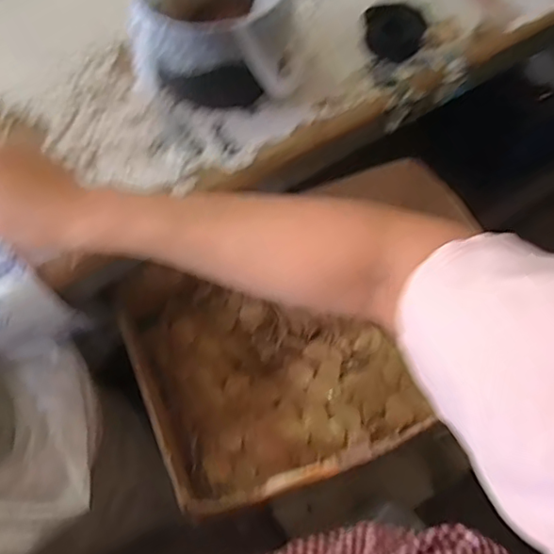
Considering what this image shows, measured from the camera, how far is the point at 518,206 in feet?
4.628

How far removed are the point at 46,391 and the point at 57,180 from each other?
0.294 m

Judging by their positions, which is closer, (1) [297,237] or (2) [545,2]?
(1) [297,237]

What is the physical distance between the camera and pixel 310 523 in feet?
2.465

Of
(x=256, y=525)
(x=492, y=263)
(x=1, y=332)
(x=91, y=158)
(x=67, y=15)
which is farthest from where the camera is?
(x=256, y=525)

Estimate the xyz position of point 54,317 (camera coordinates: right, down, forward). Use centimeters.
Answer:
(-19.9, 3.6, 50.7)

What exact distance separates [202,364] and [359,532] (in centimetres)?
30.3

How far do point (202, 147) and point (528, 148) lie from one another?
1.003 meters

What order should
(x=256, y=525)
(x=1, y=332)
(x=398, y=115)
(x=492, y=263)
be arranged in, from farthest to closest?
1. (x=256, y=525)
2. (x=398, y=115)
3. (x=1, y=332)
4. (x=492, y=263)

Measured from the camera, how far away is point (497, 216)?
1428 millimetres

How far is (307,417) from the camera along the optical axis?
2.327 ft

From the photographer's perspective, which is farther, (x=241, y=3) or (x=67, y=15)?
(x=67, y=15)

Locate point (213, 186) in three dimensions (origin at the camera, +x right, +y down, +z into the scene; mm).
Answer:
(-60, -85, 541)

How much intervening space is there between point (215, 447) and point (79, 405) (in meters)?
0.170

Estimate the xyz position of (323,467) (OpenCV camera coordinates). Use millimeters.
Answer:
(45, 189, 585)

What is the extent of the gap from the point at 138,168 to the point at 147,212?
0.610 feet

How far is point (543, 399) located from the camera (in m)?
0.235

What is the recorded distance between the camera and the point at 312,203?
14.73 inches

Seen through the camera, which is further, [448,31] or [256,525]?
[256,525]

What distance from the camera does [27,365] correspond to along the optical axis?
62.2cm

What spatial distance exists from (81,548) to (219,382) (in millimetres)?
279

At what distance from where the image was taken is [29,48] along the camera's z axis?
0.667 meters

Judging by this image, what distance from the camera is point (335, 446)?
68.3 cm
